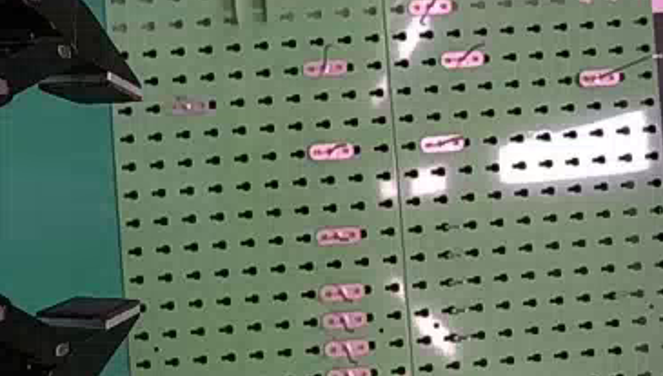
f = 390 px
[request] Please verify whether the lens is less than 170 centimeters from point column 380, row 144. Reply YES or NO.
[reply] YES
[request] What's the z-distance of point column 117, row 157 from the camera? Use centimeters. A rough figure will do. Digits only.
[reply] 77
[request] Estimate the camera's range to point column 453, row 126. Use centimeters. A rough figure will do. Digits only.
[reply] 82
[request] What distance is point column 180, row 224 from the camera at? Use centimeters. A rough figure will do. Digits only.
[reply] 77
[request] Please give distance of point column 569, row 193 from point column 453, row 126. Use centimeters. A rough figure will do. Digits only.
[reply] 27
